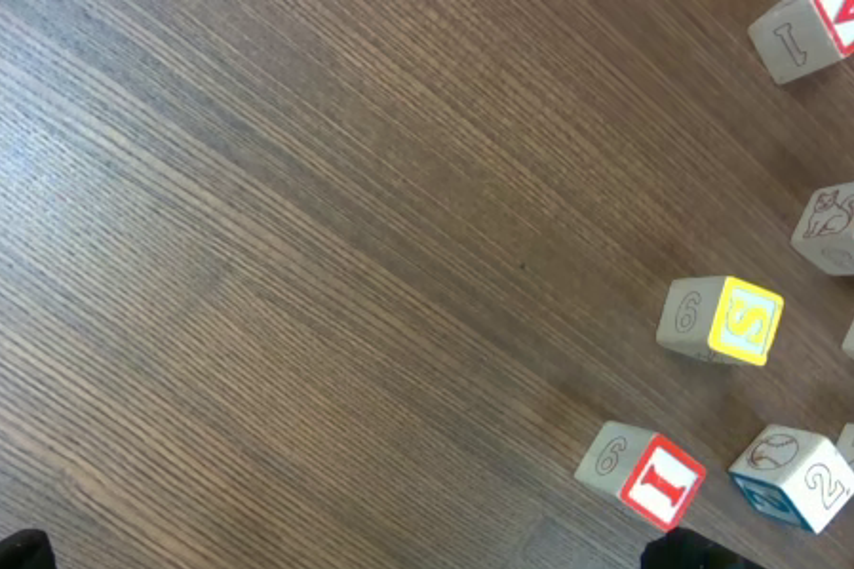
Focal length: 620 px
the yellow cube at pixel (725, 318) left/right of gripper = right
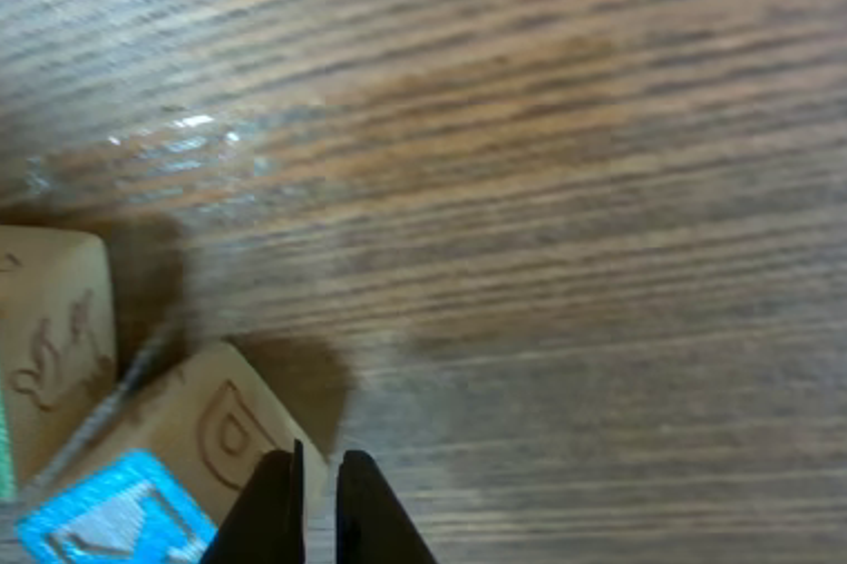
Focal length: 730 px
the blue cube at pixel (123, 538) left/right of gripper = left
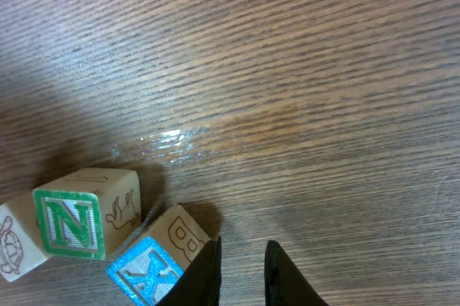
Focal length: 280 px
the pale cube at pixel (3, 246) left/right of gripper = left
